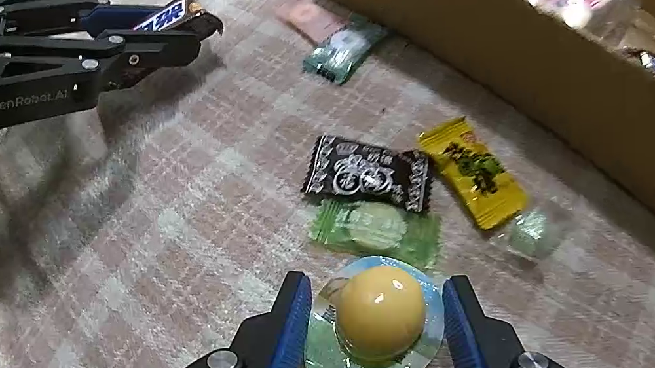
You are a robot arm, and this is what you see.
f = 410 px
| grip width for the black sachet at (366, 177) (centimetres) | 2.3 |
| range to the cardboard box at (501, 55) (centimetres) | 16.4 |
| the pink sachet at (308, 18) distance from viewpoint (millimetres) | 214 |
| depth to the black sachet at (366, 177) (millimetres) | 157 |
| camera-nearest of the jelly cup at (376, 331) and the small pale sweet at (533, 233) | jelly cup |
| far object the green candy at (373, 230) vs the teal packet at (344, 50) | teal packet |
